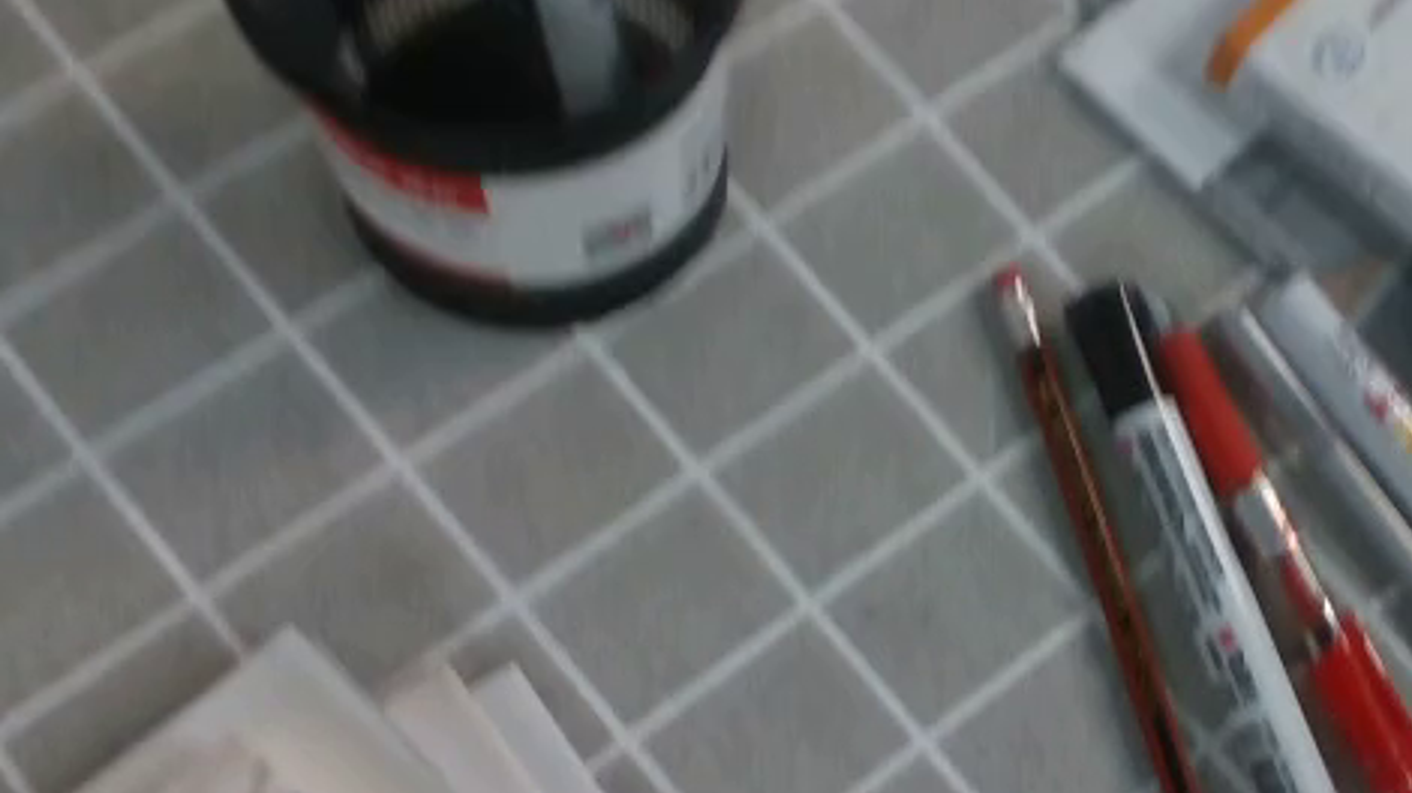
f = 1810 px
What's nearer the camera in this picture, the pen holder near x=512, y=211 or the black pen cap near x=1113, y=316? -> The pen holder
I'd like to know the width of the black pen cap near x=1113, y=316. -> 0.019 m
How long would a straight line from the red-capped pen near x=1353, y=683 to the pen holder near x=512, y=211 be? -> 0.196 m
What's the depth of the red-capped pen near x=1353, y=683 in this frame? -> 0.386 m
